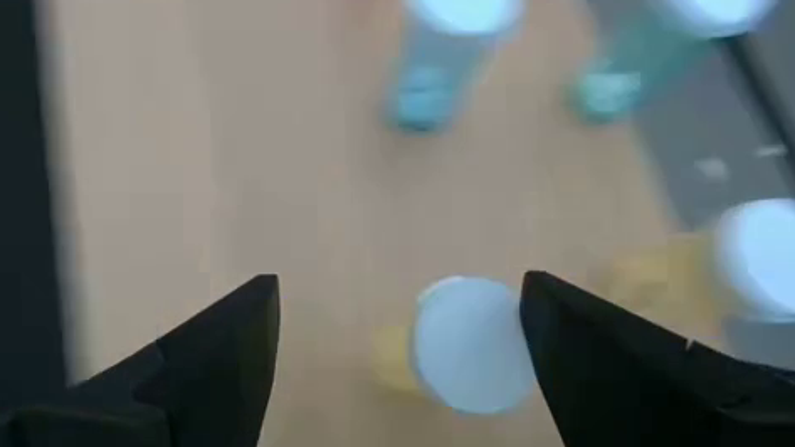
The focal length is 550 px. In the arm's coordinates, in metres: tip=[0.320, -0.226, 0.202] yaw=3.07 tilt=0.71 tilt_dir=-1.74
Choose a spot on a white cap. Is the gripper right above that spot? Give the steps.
White cap: at (469, 347)
Going straight down, the gripper lands at: (365, 330)
Gap right in the image ≈ 0.015 m
Gap up in the image ≈ -0.010 m
Image right, in the arm's axes = (cos(yaw), sin(yaw)) = (cos(3.07), sin(3.07)) = (-0.997, 0.072)
Image up, in the arm's axes = (-sin(yaw), cos(yaw)) = (-0.072, -0.997)
Move = gap right · image right + gap up · image up = 0.015 · (-0.997, 0.072) + (-0.010) · (-0.072, -0.997) = (-0.014, 0.011) m
Goal = tip + move = (0.320, -0.226) + (-0.014, 0.011) = (0.306, -0.215) m
Distance to move = √((-0.014)² + 0.011²) = 0.018 m
Lined up (within 0.02 m)? 0.018 < 0.02, so yes
